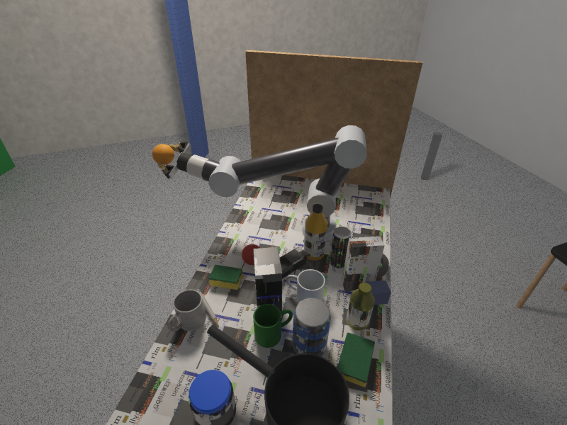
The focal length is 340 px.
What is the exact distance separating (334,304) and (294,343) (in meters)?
0.19

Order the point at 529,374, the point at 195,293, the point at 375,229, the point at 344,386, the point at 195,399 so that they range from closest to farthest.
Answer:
the point at 195,399, the point at 344,386, the point at 195,293, the point at 375,229, the point at 529,374

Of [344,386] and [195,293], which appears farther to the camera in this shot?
[195,293]

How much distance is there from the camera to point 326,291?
1011 millimetres

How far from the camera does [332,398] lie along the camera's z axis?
2.521ft

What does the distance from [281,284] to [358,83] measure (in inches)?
30.68

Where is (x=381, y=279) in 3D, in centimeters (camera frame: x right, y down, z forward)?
(29.9, 20.4, 104.9)

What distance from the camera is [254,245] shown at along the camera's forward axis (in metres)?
1.08

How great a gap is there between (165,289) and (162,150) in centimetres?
127.8

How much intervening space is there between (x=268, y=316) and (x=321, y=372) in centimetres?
19.4

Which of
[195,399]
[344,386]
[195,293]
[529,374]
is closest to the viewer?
[195,399]

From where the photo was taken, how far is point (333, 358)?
847 millimetres

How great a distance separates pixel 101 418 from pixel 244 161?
54.06 inches

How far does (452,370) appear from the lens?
1.72 meters

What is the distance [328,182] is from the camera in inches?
41.60

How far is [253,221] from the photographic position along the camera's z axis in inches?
49.84

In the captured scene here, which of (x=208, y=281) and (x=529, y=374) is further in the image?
(x=529, y=374)

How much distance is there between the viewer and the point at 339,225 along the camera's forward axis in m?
1.25

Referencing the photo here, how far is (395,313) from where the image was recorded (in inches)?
78.33

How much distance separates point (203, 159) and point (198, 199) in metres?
1.86

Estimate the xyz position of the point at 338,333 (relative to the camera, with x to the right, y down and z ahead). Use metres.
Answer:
(0.144, 0.318, 0.901)

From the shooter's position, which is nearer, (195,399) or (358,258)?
(195,399)

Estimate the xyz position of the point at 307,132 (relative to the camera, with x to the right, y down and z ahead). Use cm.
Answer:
(9.5, -32.1, 137.4)
